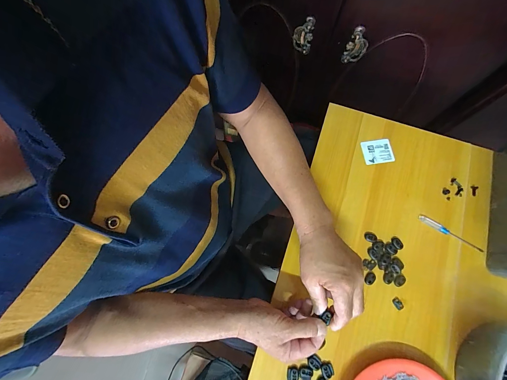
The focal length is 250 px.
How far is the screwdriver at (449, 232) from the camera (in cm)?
45.8
